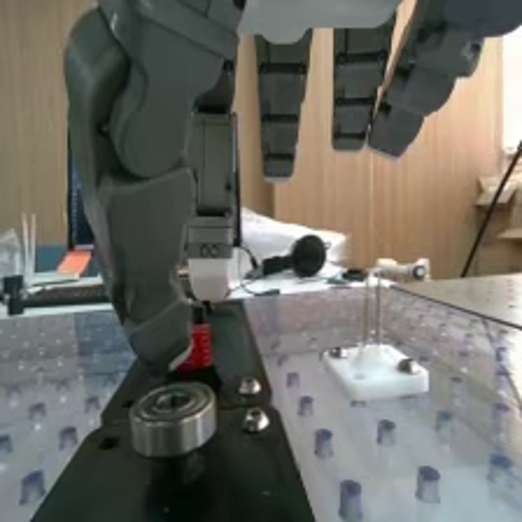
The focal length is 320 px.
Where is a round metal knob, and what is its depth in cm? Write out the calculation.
Position in the image: (175, 420)
Endpoints: (130, 425), (216, 415)
Size in the image = √((216 - 130)² + (425 - 415)²) = 87 px
Physical size ≈ 2.3 cm
Distance = focal length × physical size / size in the image = 320 × 2.3 / 87 = 8.5 cm
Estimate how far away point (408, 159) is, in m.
2.80
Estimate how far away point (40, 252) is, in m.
2.31
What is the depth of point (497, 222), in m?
2.75
